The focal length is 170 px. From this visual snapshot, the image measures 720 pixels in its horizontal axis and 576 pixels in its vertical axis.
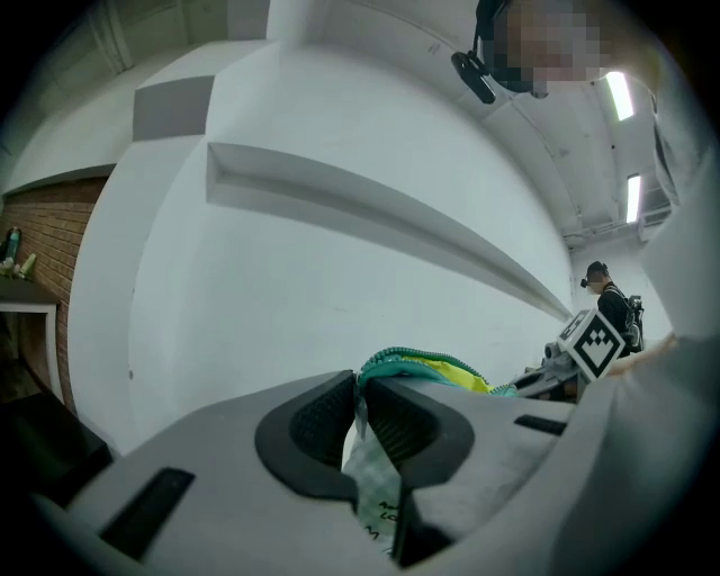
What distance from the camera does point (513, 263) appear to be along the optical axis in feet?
2.91

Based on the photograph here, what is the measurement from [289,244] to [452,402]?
24.06 inches

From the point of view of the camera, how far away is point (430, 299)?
0.75 meters

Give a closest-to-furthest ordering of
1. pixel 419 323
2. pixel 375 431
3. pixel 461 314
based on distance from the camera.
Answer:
pixel 375 431 → pixel 419 323 → pixel 461 314

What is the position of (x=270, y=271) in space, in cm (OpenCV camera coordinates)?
(-29.8, -5.3, 53.2)

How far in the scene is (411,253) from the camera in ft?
2.42

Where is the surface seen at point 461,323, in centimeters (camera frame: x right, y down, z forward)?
(54.6, 19.2, 81.2)

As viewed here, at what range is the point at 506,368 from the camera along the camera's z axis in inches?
38.45

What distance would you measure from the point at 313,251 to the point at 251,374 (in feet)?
1.56

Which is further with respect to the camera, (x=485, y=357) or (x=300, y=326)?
(x=485, y=357)

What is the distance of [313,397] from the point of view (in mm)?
70

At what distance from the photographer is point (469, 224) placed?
2.251 ft

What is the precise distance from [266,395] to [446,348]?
0.87 m

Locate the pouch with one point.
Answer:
[421, 366]

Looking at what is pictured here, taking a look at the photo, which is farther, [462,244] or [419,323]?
[462,244]

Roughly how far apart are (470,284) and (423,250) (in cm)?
38.4

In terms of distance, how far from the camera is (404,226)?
74.3 cm

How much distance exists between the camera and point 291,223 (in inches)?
22.49
